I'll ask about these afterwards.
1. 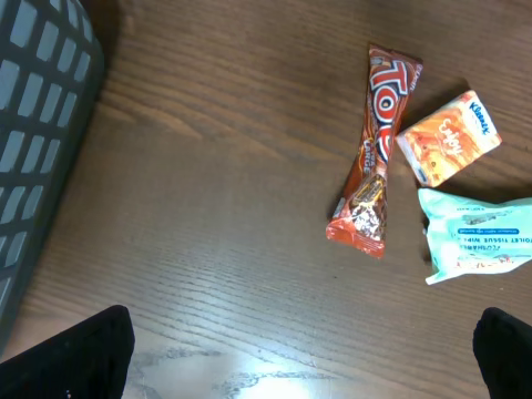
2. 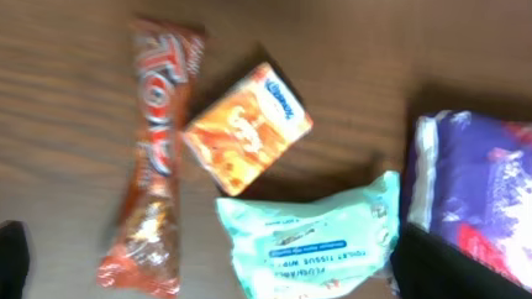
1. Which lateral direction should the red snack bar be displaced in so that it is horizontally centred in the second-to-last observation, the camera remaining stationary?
left
